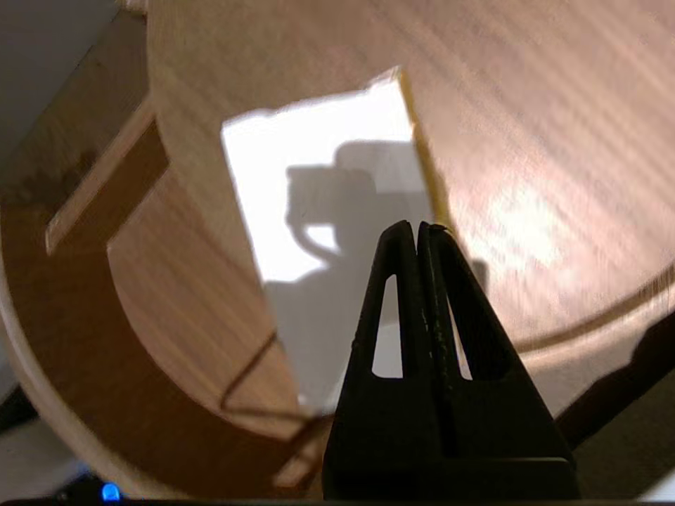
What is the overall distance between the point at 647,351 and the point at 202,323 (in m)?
0.713

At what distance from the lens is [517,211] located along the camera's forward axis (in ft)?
0.832

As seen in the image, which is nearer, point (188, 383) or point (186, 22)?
point (186, 22)

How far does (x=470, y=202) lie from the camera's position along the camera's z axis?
0.259 meters

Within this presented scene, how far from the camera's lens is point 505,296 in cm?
25.8

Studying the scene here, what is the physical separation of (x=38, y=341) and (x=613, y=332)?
395mm

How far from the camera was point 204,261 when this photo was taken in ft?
1.368

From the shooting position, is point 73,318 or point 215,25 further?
point 73,318

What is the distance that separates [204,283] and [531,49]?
1.047 ft

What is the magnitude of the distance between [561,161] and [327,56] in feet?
0.490

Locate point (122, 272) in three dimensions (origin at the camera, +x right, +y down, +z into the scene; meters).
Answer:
(-0.201, 0.019, 0.440)

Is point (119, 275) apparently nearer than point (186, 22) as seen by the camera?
No

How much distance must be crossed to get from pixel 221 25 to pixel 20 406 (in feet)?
1.257

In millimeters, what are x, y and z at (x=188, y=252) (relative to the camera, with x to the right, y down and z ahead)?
(-134, 0, 420)

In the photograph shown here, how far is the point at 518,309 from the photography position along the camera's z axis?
25.7 cm

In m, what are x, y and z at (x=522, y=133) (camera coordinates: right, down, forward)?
(0.105, -0.067, 0.250)

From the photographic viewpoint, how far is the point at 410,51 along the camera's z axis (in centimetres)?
26.1

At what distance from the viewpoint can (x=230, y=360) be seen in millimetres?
420

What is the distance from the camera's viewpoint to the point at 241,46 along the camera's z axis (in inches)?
11.20

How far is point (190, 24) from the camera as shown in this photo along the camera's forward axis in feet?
0.949

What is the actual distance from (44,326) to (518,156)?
0.364 metres
